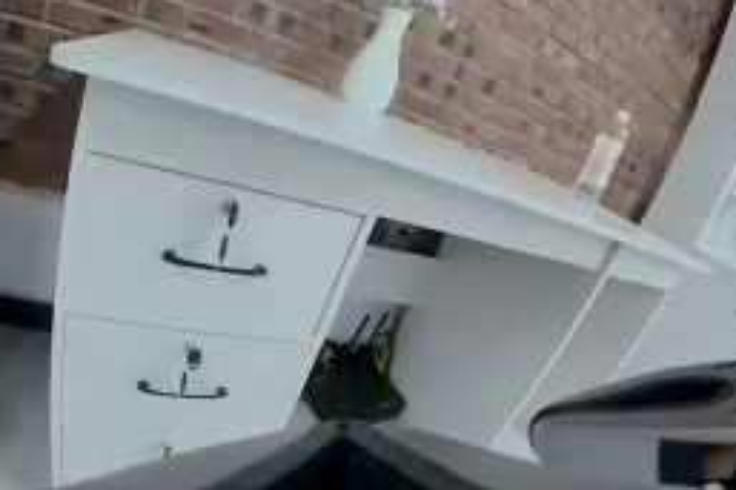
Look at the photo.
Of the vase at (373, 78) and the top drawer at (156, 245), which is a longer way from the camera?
That would be the vase.
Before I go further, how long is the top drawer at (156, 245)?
About 12.1 inches.
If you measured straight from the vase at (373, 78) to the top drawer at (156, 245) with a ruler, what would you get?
Close to 21.8 inches.
